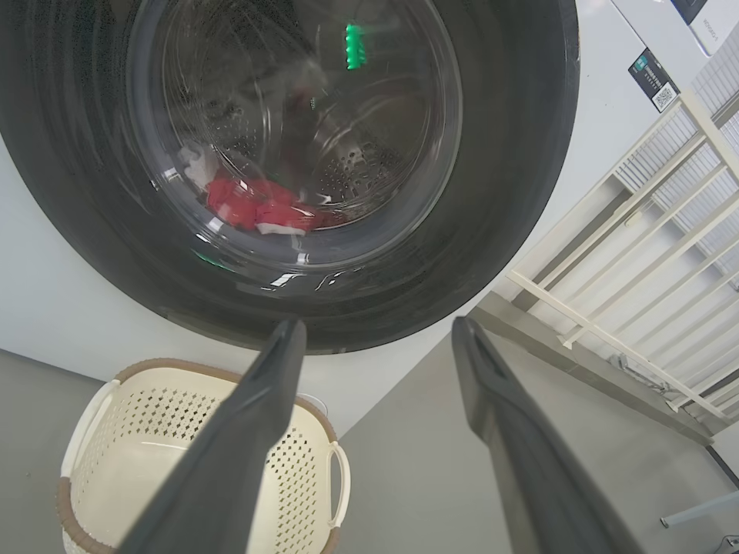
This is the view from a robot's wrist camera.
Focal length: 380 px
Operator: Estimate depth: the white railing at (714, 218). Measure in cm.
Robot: 143.2 centimetres
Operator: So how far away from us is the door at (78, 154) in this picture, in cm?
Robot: 32.8 centimetres
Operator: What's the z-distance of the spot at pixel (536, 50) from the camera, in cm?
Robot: 29.8 centimetres
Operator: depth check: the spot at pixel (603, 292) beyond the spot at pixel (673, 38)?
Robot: yes
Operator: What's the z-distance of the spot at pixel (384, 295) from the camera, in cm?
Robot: 42.3 centimetres
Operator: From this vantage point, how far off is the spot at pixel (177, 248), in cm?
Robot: 39.3 centimetres
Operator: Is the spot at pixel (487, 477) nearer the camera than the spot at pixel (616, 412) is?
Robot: yes
